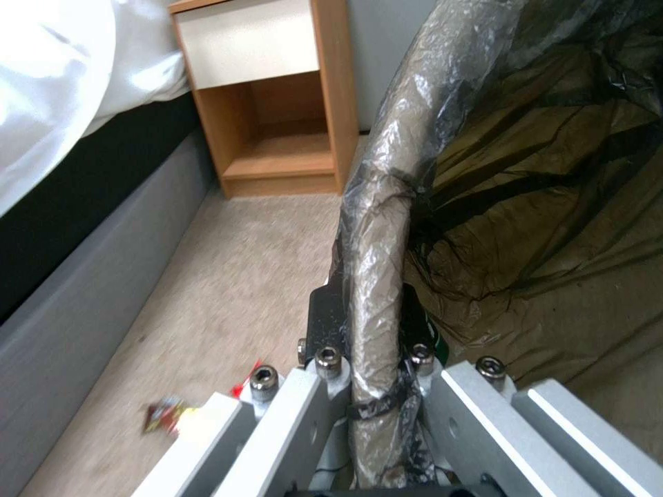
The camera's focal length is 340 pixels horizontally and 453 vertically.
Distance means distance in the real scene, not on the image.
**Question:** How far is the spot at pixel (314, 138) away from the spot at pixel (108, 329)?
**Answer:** 61.3 cm

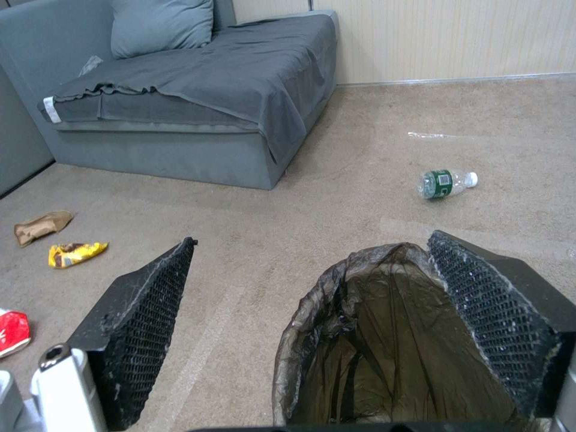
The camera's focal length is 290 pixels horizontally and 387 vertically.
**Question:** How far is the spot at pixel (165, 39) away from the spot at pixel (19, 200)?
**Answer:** 83.4 cm

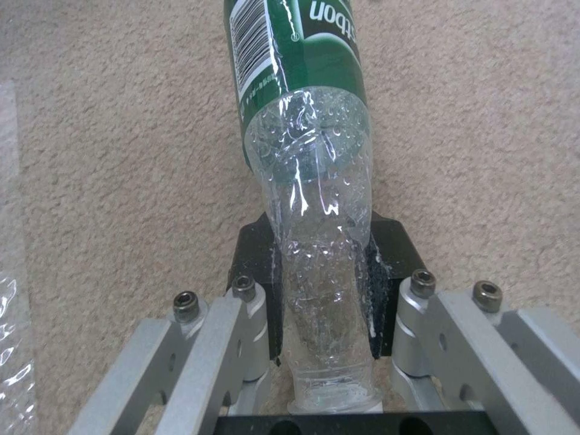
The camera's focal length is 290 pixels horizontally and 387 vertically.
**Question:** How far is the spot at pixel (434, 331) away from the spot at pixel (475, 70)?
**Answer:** 16.5 cm

